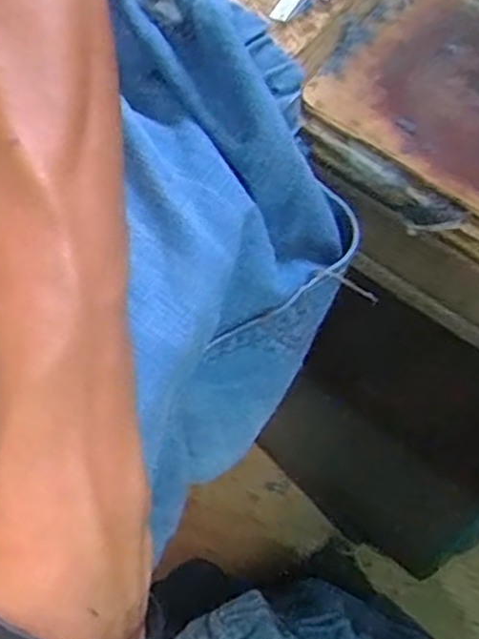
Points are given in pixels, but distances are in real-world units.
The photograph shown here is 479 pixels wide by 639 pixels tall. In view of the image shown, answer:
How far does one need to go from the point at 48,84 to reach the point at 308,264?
0.135 metres

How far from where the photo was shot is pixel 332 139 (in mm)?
345

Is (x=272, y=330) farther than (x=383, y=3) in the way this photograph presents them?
No

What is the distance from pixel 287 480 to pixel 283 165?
855mm

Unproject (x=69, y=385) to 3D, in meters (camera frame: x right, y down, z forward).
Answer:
(-0.049, 0.019, 0.204)

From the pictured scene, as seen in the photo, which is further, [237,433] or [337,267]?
[237,433]

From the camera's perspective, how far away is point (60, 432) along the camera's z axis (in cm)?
20.0

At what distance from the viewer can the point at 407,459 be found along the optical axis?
0.973 meters

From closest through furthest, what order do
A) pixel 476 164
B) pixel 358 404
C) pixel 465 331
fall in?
pixel 476 164
pixel 465 331
pixel 358 404

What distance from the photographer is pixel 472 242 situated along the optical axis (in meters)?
0.342

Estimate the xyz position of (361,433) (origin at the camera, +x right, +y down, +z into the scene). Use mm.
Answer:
(157, 149, 990)

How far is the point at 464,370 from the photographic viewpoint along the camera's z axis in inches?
34.66

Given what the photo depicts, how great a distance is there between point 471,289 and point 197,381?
16.0 cm

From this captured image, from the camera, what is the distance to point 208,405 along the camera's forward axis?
0.335m

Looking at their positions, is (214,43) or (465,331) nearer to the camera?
(214,43)

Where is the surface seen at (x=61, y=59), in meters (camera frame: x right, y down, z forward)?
(-0.059, -0.086, 0.230)

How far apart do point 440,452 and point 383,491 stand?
0.103 metres

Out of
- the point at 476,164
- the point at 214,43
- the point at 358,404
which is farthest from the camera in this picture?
the point at 358,404

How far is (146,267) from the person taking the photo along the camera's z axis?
0.878ft

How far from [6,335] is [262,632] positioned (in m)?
0.433

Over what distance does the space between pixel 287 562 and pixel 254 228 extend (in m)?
0.866

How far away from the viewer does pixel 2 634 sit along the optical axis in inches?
7.16

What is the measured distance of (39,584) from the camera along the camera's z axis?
0.620ft
